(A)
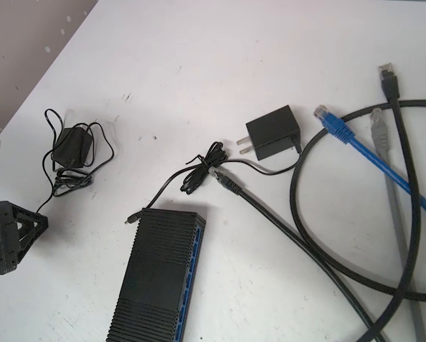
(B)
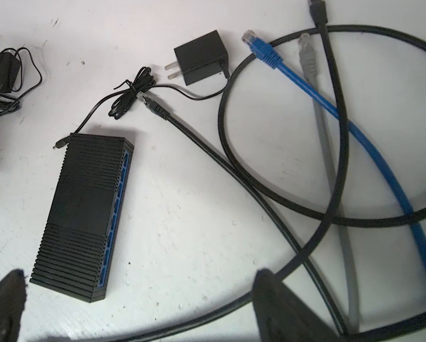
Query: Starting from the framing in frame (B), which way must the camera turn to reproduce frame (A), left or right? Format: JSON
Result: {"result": "left"}
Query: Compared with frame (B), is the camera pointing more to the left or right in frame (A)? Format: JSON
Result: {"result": "left"}
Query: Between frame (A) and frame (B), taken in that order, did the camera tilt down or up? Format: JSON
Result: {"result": "down"}
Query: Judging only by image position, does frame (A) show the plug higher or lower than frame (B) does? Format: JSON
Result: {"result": "lower"}
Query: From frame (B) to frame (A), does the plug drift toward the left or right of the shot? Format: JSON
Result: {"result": "right"}
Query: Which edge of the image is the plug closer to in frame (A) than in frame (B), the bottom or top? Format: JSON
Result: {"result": "bottom"}
